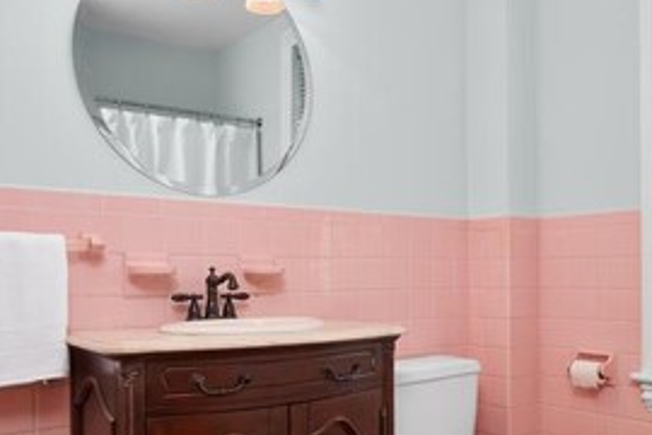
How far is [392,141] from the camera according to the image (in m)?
2.41

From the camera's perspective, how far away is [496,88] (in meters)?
2.54

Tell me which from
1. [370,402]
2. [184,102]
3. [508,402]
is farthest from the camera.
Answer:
[508,402]

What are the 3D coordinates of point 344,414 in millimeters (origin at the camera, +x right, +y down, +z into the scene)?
(48, 482, 1628)

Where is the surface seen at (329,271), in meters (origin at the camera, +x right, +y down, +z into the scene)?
(0.02, 0.18, 2.19)

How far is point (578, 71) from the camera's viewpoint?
8.00ft

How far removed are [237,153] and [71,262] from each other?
1.80 ft

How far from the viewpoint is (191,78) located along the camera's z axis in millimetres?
2023

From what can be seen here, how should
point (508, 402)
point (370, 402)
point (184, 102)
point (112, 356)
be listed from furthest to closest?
point (508, 402), point (184, 102), point (370, 402), point (112, 356)

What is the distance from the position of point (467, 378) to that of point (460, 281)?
1.55 ft

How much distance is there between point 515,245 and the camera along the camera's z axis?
8.01 feet

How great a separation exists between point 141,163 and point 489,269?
1274 millimetres

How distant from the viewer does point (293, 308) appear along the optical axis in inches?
82.4

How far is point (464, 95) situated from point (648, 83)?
69 cm

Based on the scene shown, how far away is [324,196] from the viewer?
2.22 metres

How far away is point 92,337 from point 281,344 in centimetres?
44

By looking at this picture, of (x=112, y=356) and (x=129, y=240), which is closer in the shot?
(x=112, y=356)

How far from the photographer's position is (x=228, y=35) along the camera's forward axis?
6.84ft

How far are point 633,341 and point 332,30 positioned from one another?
55.5 inches

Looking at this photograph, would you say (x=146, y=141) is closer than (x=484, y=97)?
Yes

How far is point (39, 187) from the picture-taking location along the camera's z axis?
1.76 meters

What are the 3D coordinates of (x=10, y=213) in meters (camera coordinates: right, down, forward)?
(-0.72, 0.01, 1.71)

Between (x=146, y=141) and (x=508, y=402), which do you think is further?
(x=508, y=402)
